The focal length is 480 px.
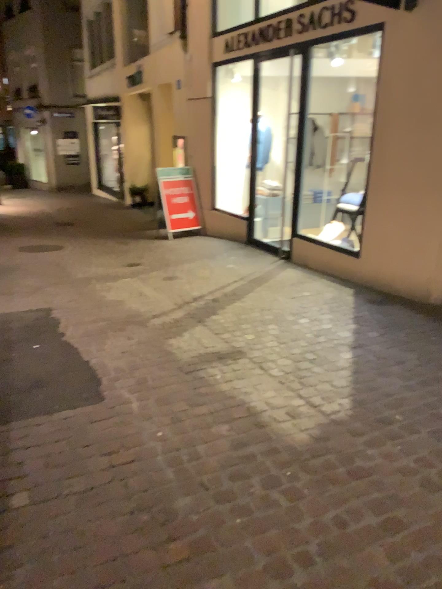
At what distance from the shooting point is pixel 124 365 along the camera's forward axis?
3230 mm

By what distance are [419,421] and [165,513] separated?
1.41m

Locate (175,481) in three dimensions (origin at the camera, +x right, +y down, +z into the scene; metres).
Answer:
(-0.19, 0.83, 2.08)

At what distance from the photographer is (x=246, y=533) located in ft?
5.85

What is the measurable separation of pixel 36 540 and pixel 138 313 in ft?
8.65

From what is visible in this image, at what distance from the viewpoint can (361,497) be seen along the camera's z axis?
1.97 m

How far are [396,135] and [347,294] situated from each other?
1.52m

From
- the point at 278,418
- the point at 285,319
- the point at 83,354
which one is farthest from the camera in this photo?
the point at 285,319

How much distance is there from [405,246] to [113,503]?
354cm

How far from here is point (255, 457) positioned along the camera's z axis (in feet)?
7.34

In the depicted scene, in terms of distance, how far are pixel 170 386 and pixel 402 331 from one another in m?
1.91

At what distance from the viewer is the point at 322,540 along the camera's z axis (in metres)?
1.75

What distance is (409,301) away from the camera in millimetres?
4438

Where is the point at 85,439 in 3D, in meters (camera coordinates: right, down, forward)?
(-0.67, 0.75, 2.38)

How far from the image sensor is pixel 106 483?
2.06 m

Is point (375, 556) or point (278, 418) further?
point (278, 418)

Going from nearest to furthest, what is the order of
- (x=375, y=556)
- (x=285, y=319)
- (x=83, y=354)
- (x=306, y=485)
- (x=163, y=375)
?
(x=375, y=556)
(x=306, y=485)
(x=163, y=375)
(x=83, y=354)
(x=285, y=319)

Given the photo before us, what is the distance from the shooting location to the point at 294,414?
262 centimetres

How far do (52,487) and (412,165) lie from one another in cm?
381

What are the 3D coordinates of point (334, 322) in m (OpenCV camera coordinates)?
(0.94, 0.28, 3.98)

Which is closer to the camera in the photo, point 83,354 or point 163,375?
point 163,375

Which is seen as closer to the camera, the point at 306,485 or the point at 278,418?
the point at 306,485

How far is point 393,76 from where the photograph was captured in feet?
13.9
